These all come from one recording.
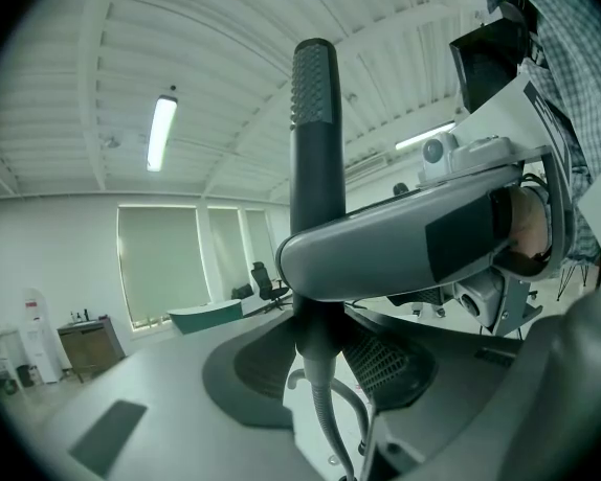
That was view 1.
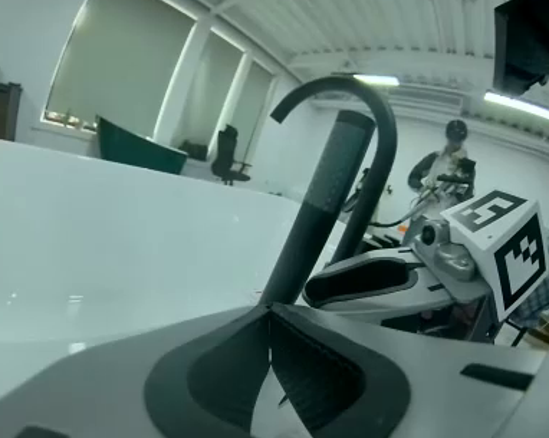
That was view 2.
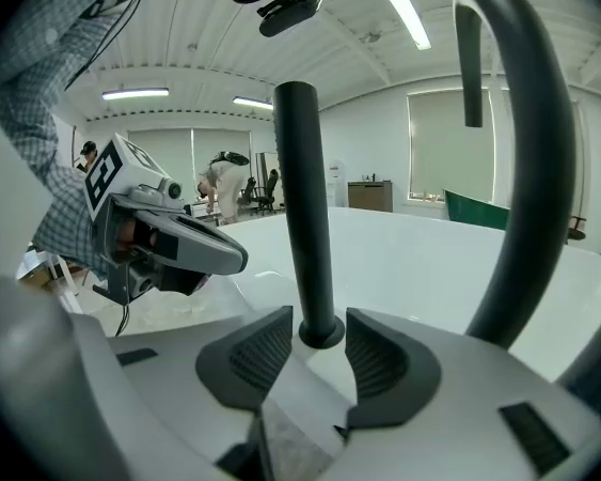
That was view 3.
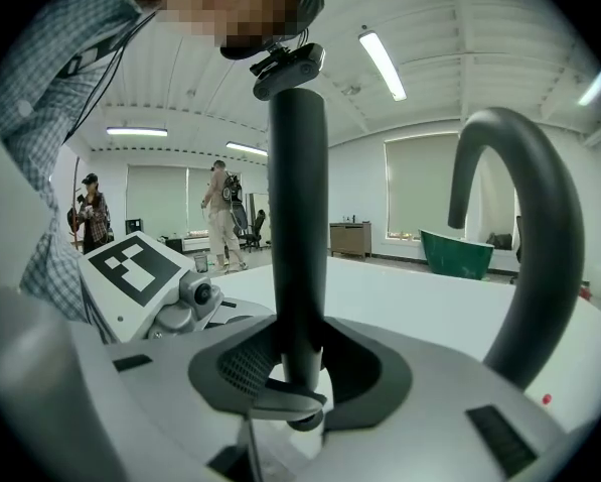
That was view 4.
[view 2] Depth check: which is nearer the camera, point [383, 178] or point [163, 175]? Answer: Point [383, 178].
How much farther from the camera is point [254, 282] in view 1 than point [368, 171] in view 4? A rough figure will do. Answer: 0.7 m.
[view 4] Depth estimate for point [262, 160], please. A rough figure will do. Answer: 5.0 m.
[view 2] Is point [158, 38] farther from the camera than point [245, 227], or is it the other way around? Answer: Point [158, 38].
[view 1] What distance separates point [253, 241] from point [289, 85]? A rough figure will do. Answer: 3.5 m.
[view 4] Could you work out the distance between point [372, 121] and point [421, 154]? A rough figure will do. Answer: 1.3 m.
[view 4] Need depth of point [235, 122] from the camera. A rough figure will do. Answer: 2.6 m.
